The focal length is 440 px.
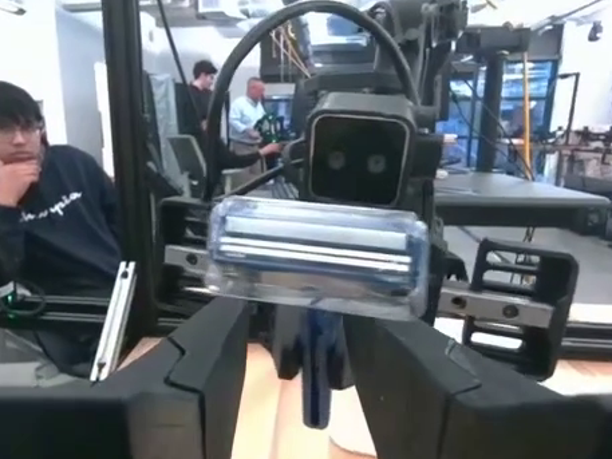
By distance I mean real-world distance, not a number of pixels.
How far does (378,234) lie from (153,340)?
55.1 centimetres

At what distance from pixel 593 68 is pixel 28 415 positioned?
19.740ft

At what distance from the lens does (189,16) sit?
4106 mm

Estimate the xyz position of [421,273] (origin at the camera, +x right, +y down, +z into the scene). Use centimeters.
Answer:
(2.1, 0.8, 8.2)

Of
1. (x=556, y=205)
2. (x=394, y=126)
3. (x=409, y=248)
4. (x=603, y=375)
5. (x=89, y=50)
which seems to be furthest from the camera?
(x=89, y=50)

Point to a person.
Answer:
(40, 212)

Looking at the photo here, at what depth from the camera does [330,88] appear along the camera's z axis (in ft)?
0.839

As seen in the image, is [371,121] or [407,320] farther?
[371,121]

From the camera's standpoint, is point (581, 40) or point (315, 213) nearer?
point (315, 213)

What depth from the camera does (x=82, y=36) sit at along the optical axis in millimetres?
4129

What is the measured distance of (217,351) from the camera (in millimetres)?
69

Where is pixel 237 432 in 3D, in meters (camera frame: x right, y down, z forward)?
(-0.065, 0.192, 0.406)

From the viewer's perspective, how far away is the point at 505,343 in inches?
8.08

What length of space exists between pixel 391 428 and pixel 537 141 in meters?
5.834

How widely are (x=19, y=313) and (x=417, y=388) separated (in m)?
0.680

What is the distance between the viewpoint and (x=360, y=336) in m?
0.096

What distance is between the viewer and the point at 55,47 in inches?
157.02

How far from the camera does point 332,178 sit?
0.211 meters
